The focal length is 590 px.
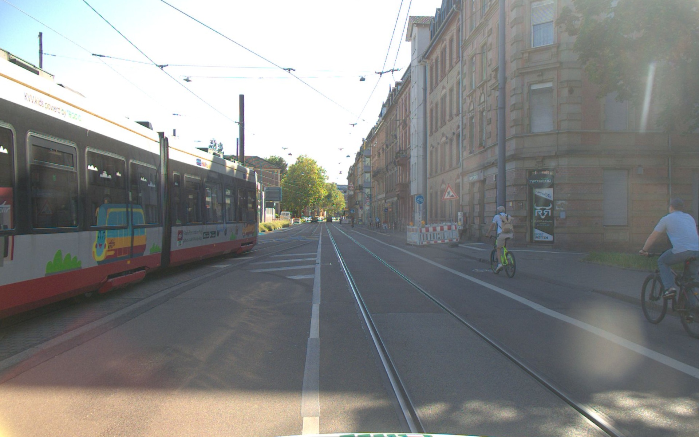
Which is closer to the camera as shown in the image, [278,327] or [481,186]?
[278,327]

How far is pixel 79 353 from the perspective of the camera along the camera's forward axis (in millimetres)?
6449

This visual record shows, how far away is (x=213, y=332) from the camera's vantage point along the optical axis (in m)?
7.70

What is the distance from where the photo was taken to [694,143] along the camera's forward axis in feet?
83.9

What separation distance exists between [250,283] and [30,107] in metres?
6.41

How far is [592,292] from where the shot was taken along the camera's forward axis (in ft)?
40.1

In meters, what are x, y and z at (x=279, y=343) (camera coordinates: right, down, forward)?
(-0.91, 1.48, 7.09)

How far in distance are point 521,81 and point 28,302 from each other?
76.3 ft

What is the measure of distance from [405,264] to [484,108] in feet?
53.0

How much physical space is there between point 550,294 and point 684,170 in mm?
17527

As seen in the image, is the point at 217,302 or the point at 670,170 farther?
the point at 670,170

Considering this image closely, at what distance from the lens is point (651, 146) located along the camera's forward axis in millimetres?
25261

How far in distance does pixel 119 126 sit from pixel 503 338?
767 centimetres

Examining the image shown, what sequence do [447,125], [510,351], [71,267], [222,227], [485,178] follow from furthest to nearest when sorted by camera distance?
[447,125]
[485,178]
[222,227]
[71,267]
[510,351]

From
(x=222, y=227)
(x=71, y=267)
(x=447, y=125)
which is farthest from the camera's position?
(x=447, y=125)

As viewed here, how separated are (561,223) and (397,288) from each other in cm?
1453

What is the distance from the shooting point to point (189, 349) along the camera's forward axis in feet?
21.9

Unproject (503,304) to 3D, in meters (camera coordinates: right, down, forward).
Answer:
(2.71, 1.56, 10.76)

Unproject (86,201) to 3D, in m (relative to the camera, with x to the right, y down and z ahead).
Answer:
(-4.19, -0.20, 9.16)

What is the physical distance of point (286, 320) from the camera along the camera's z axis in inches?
341

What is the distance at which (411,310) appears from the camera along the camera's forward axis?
968 centimetres

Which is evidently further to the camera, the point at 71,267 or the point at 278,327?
the point at 71,267

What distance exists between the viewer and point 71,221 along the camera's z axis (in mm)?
10158
